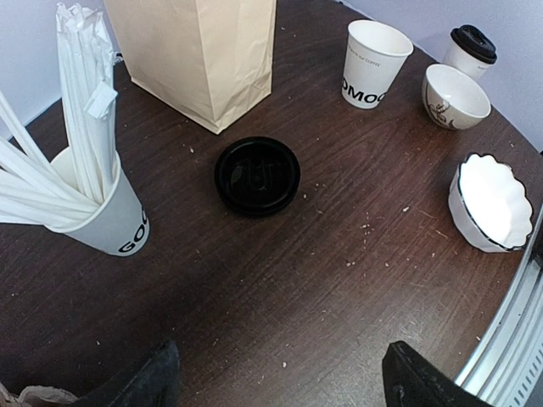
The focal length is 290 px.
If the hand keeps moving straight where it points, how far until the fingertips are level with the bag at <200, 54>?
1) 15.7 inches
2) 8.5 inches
2) 8.5 inches
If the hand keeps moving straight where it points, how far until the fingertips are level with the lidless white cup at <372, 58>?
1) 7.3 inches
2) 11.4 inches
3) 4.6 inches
2) 11.4 inches
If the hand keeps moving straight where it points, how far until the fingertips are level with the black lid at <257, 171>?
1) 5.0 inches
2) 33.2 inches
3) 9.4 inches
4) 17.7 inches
3) 9.4 inches
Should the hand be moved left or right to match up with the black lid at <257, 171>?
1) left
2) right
1) left
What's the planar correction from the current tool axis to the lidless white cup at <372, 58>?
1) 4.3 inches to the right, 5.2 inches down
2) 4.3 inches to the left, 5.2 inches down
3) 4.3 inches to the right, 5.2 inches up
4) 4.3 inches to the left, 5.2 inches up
3) 4.3 inches to the right, 5.2 inches up
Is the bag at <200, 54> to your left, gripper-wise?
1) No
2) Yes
2) Yes
